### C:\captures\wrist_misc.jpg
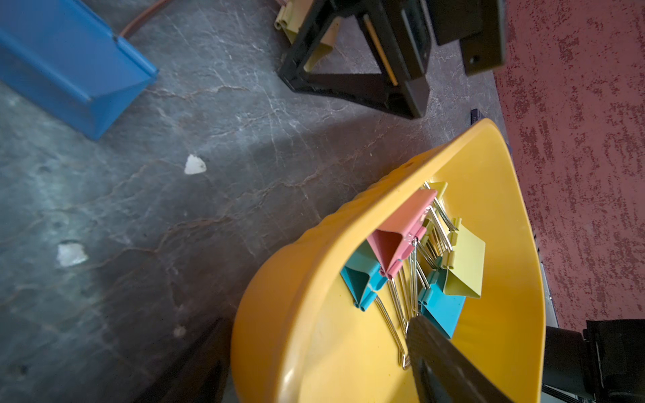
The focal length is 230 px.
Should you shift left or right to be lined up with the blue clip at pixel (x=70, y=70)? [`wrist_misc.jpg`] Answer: left
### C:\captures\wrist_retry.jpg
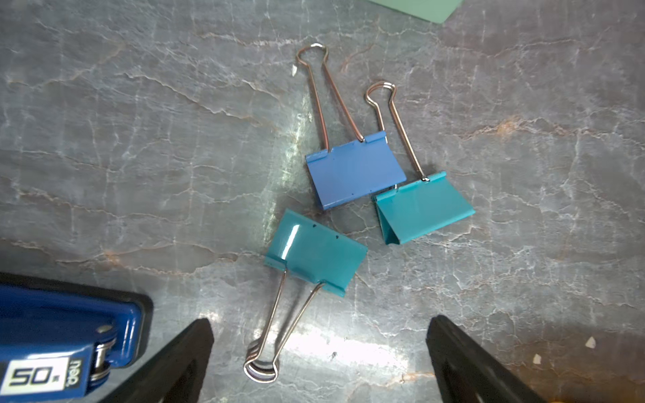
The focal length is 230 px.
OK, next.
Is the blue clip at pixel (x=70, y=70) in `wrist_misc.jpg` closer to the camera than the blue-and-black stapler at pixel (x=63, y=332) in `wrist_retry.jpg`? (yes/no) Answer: yes
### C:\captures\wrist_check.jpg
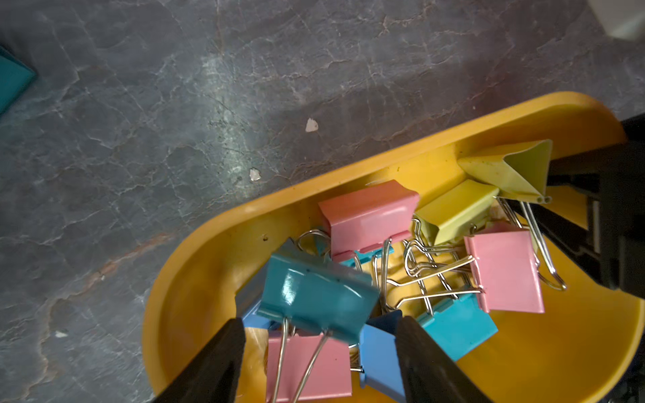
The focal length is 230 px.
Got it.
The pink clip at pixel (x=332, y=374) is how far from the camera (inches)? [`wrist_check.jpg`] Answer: 5.0 inches
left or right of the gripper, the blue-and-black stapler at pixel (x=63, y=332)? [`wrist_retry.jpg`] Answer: left
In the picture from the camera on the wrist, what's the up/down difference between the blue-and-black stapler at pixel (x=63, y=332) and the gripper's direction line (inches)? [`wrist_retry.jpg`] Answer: down by 0.3 inches
